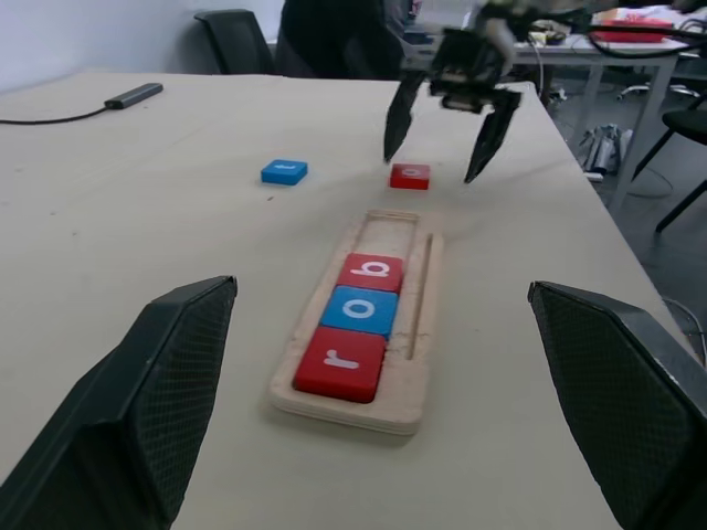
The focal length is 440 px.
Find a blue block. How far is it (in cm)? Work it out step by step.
Location: (357, 309)
Edges: (329, 303), (393, 316)
Apparent size = sqrt((393 - 329)^2 + (316 - 303)^2) = 65 px
Real size: about 3.2 cm
Depth = focal length * real size / apparent size = 440 * 3.2 / 65 = 21.7 cm
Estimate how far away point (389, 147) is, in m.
0.365
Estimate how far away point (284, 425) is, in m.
0.174
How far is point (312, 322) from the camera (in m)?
0.213
